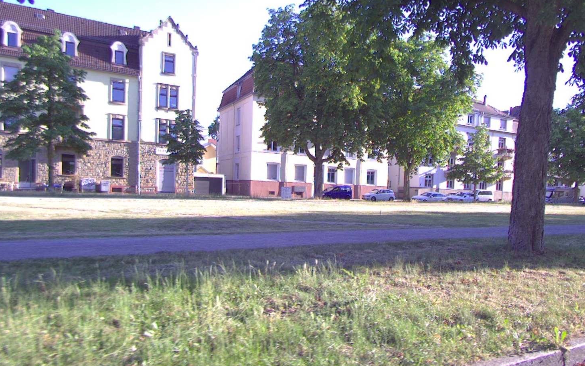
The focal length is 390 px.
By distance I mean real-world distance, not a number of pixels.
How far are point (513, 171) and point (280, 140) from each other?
2958 cm

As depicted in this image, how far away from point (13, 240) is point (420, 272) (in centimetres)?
774

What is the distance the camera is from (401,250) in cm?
810

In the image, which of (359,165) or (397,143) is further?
(359,165)

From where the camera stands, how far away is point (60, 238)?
27.0ft

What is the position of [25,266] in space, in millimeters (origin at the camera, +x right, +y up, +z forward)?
(-3856, -1159, 5797)

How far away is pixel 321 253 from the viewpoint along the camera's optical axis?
25.1 feet

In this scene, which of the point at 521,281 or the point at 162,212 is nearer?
the point at 521,281

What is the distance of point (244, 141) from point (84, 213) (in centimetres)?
3323

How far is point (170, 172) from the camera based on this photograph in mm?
41912

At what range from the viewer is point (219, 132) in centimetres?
5646

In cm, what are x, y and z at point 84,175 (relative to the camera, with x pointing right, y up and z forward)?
(-1988, 60, 3846)

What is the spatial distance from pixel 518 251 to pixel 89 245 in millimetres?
8590

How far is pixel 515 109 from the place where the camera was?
321 inches

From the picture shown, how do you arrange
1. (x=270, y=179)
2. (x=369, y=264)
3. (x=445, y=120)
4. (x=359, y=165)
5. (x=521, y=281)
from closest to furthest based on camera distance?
(x=521, y=281) → (x=369, y=264) → (x=445, y=120) → (x=270, y=179) → (x=359, y=165)

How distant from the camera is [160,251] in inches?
287

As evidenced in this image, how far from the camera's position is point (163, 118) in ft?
136

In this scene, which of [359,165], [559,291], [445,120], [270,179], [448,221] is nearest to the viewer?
[559,291]

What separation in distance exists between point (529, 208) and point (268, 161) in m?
39.6

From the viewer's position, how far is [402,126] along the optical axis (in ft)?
116

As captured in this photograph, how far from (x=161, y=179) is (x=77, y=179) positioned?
7485 mm

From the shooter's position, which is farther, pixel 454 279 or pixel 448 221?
pixel 448 221

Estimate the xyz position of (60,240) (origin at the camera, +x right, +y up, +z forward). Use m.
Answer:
(-4.70, -1.13, 8.13)
